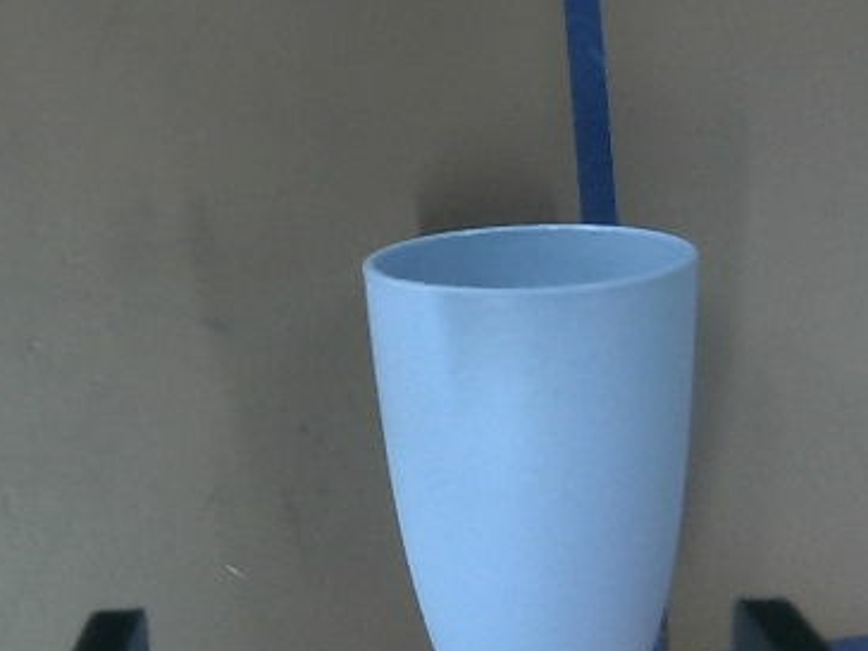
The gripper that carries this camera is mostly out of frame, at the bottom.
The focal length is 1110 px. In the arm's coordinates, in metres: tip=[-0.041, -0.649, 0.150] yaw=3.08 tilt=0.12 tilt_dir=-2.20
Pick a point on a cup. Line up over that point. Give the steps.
Cup: pixel (530, 346)
Where the gripper would land: (369, 451)
Error right in the image ≈ 0.030 m
Error up in the image ≈ 0.035 m
Image right, in the arm's axes = (cos(yaw), sin(yaw)) = (cos(3.08), sin(3.08)) = (-0.998, 0.062)
Image up, in the arm's axes = (-sin(yaw), cos(yaw)) = (-0.062, -0.998)
Move = error right × image right + error up × image up = 0.030 × (-0.998, 0.062) + 0.035 × (-0.062, -0.998) = (-0.032, -0.033) m
New position = tip + move = (-0.041, -0.649) + (-0.032, -0.033) = (-0.073, -0.682) m
Length of the move = √((-0.032)² + (-0.033)²) = 0.046 m
Lined up already (within 0.02 m)? 0.046 ≥ 0.02, so no
